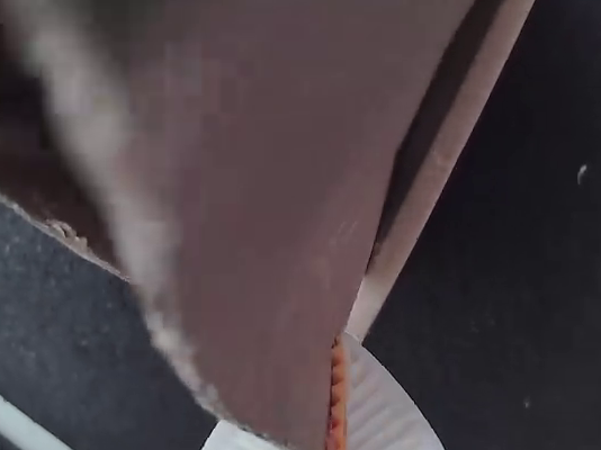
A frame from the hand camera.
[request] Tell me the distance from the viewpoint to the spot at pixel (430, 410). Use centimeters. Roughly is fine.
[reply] 22 cm
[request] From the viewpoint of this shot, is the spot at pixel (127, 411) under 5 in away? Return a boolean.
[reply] False
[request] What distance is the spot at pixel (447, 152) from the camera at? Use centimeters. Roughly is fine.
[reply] 12 cm
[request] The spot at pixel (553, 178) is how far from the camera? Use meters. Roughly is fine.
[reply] 0.19 m
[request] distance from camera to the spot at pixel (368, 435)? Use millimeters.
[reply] 116 mm
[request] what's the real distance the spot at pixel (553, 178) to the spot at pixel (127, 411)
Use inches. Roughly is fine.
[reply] 8 in
